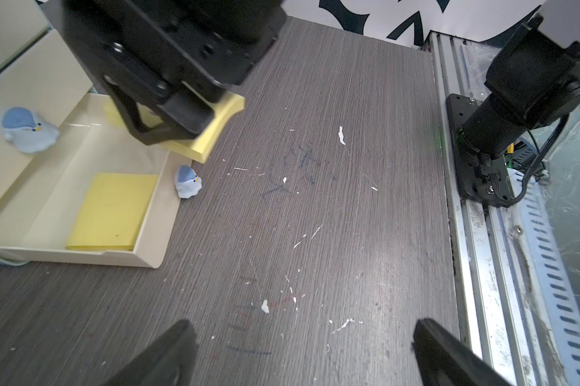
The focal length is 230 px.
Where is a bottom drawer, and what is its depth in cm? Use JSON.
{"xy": [23, 231], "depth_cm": 22.2}
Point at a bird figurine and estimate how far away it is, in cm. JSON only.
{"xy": [186, 180], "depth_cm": 23.9}
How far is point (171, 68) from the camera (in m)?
0.112
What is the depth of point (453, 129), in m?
0.369
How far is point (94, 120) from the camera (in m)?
0.293
